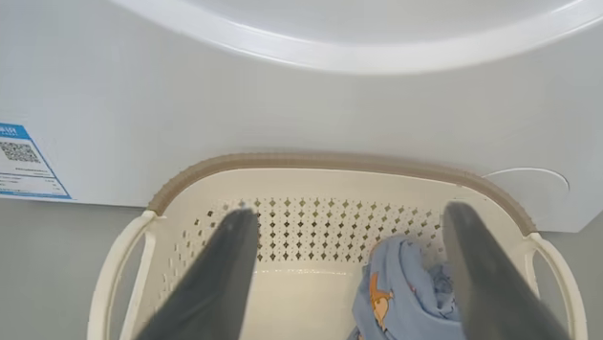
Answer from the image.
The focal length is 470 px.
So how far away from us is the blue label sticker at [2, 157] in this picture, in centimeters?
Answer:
39.1 centimeters, roughly.
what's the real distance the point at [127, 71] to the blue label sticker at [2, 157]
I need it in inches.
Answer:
Approximately 6.2 inches.
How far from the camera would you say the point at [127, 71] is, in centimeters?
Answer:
About 30.6 centimeters.
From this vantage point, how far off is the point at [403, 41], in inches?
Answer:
Looks like 11.3 inches.
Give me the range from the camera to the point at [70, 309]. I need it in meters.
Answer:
It's 0.416 meters away.
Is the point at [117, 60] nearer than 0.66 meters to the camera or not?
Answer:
Yes
